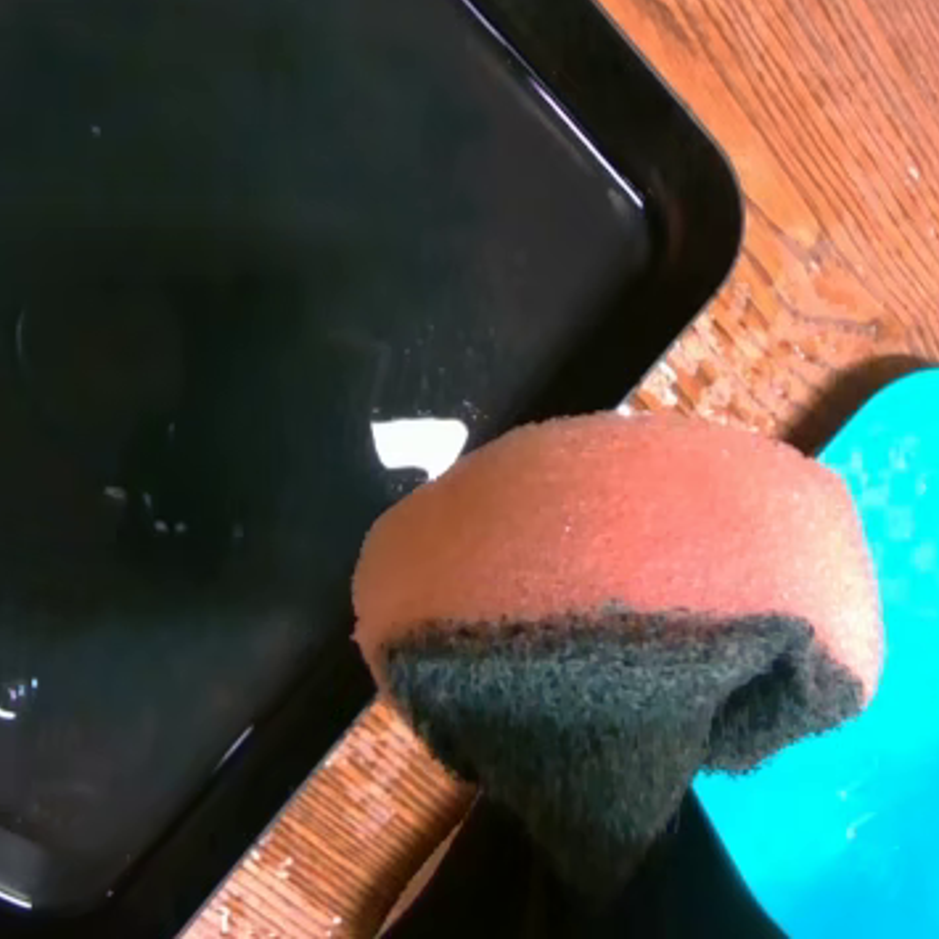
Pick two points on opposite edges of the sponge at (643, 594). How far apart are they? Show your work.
Physical size ~ 4.5 cm
Endpoints: (435, 750), (817, 466)
Size in pixels = sqrt((817 - 435)**2 + (750 - 466)**2) = 476 px
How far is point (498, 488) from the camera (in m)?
0.08
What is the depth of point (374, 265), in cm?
22.6
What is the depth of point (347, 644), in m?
0.24
